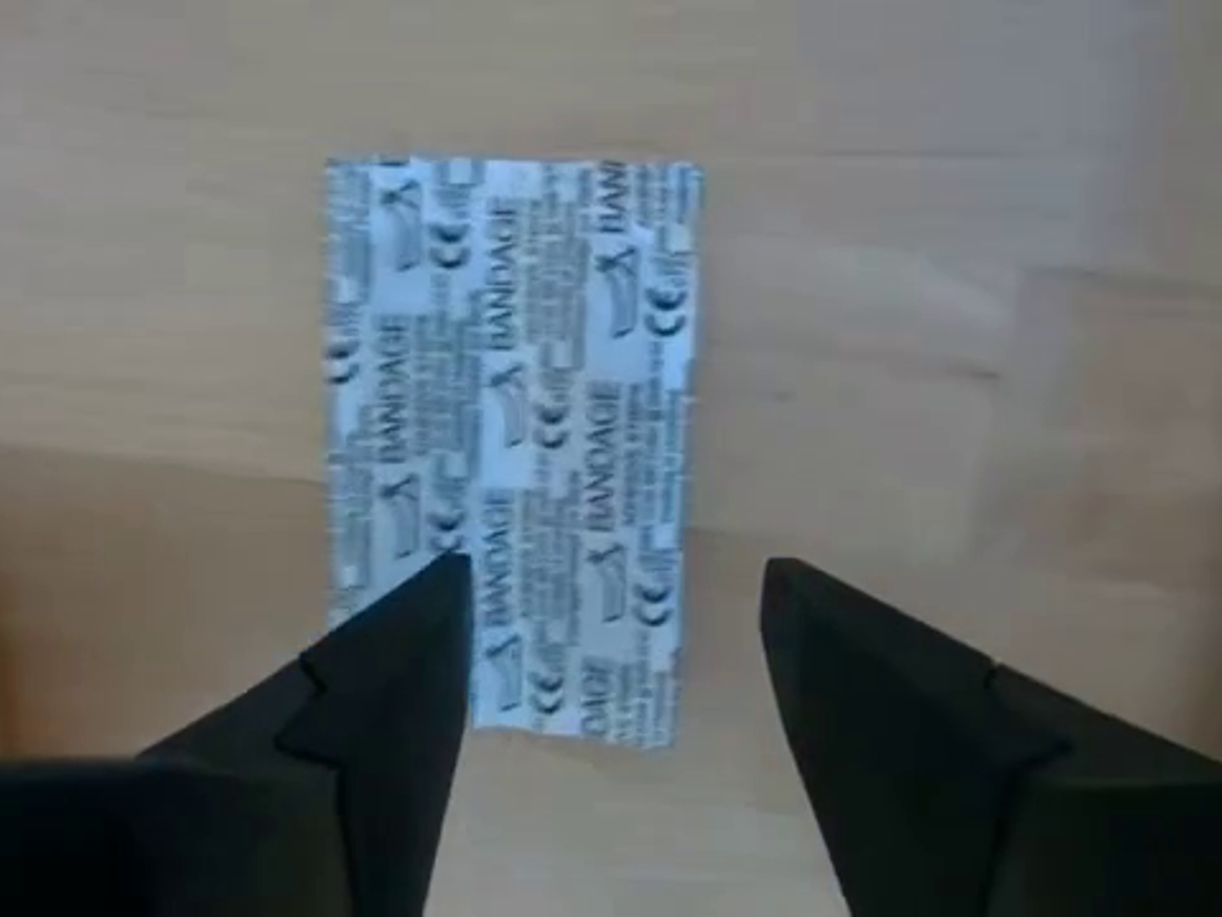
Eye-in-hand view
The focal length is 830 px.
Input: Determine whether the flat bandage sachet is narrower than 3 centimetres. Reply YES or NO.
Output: NO.
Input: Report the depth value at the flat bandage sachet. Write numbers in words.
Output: Thirteen centimetres.
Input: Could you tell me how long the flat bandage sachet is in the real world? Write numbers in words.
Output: Nine centimetres.
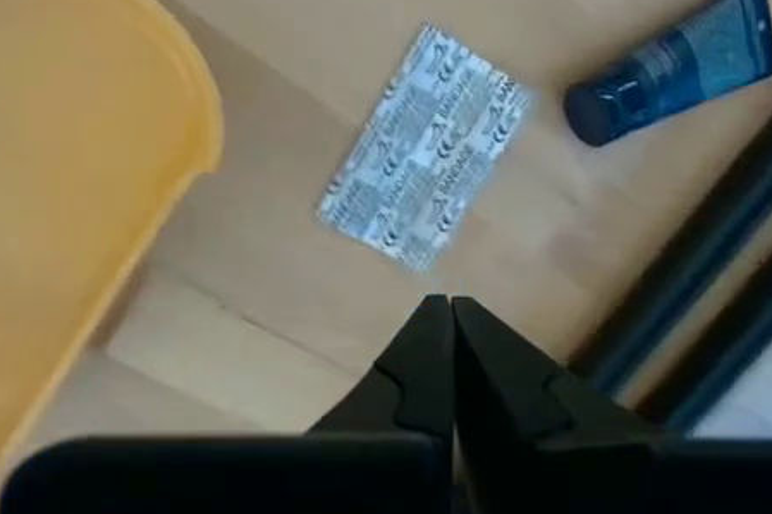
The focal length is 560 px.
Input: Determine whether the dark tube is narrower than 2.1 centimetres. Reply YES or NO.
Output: NO.
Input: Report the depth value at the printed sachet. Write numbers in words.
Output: Twenty-four centimetres.
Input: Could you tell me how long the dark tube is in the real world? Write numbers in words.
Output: Ten centimetres.
